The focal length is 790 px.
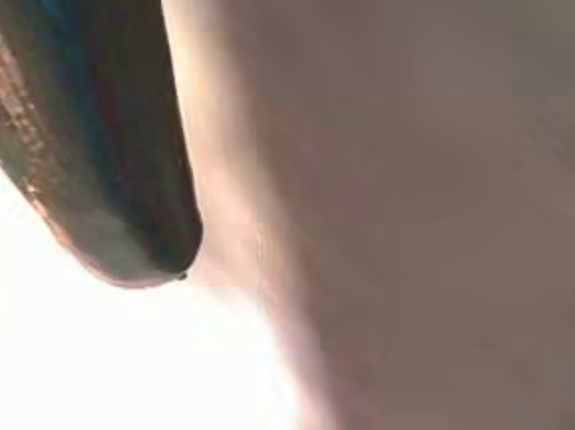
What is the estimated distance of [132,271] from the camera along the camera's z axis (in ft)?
0.29

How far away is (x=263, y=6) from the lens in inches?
10.59

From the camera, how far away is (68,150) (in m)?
0.07

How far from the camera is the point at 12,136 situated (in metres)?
0.07

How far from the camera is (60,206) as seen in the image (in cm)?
7.6

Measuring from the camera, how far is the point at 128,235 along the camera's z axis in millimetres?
82

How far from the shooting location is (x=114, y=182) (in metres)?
0.07

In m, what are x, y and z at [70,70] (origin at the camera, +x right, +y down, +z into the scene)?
(-0.016, -0.011, 0.065)

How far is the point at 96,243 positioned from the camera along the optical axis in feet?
0.27

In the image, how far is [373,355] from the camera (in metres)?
0.36
